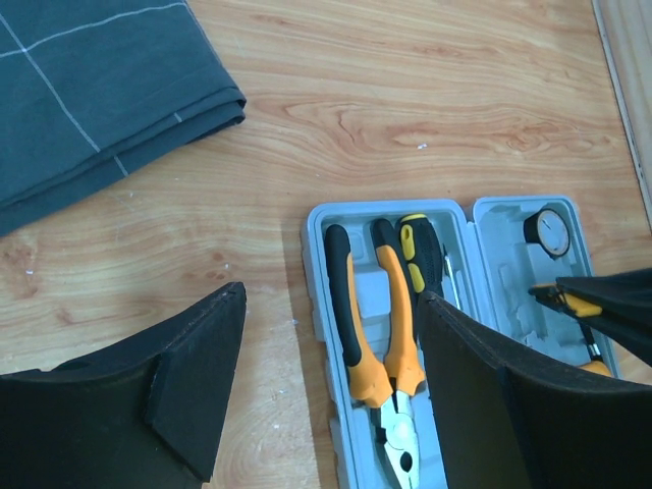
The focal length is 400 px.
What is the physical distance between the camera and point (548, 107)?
1.286 feet

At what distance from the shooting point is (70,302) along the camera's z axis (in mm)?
190

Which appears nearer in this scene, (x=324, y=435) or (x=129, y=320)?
(x=129, y=320)

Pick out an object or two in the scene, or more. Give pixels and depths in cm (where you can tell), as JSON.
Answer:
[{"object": "black ring", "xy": [550, 232]}, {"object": "pliers", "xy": [403, 344], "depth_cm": 23.8}]

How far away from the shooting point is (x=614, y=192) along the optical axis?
41.1 centimetres

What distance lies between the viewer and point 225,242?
22.8cm

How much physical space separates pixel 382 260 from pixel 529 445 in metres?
0.188

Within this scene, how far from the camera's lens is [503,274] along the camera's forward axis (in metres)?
0.306

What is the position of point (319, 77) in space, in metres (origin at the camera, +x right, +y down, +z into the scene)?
(-0.009, -0.120, 0.280)

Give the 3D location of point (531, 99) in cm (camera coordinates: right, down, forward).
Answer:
(19.3, -14.4, 38.2)

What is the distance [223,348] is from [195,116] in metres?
0.137

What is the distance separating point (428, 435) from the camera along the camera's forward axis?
236 mm

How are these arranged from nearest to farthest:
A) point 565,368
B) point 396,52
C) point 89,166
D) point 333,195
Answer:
point 565,368, point 89,166, point 333,195, point 396,52

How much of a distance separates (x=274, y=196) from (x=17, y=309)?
141mm

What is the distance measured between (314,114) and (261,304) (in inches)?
5.26

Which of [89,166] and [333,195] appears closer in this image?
[89,166]

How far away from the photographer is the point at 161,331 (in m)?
0.096

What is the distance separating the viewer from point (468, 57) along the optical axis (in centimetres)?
35.5
